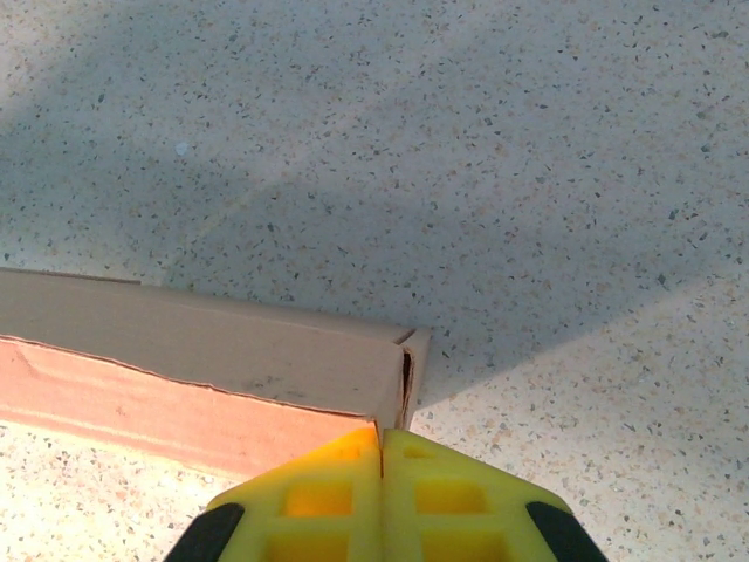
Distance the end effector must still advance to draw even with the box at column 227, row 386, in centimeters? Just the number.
1.6

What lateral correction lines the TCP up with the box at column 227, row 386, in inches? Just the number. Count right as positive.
-1.4

